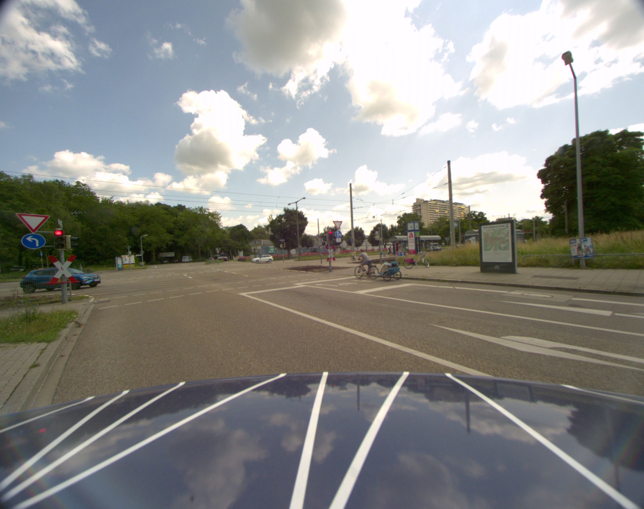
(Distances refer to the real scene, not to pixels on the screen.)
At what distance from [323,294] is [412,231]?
15518 mm

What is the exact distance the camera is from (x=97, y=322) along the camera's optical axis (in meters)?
7.35

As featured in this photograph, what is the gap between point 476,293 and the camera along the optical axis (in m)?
8.31

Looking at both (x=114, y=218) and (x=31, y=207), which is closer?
(x=31, y=207)

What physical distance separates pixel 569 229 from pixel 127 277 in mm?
67186

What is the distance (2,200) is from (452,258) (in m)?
59.2

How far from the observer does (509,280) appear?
9673 millimetres

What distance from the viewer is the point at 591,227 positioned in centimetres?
3952

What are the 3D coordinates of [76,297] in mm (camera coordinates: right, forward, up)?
(-12986, 12870, -2297)

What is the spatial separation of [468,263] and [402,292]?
7.99 metres

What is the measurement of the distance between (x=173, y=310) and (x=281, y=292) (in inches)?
157

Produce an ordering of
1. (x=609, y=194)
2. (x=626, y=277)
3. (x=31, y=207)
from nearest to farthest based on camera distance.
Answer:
(x=626, y=277) → (x=609, y=194) → (x=31, y=207)

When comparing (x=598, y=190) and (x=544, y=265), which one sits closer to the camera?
(x=544, y=265)

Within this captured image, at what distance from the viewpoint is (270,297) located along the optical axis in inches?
359

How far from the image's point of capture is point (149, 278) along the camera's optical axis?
2229 centimetres

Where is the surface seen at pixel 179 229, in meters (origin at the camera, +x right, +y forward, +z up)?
(-42.84, 72.40, 7.62)

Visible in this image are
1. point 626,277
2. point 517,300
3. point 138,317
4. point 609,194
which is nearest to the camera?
point 517,300

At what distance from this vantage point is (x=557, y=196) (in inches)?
1719

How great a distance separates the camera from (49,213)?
4333 cm

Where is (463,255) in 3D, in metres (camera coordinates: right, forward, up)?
(10.08, 16.86, -0.04)

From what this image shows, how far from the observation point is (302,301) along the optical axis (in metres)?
8.09

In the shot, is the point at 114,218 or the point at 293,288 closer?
the point at 293,288

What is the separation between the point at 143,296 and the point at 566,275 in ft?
63.1
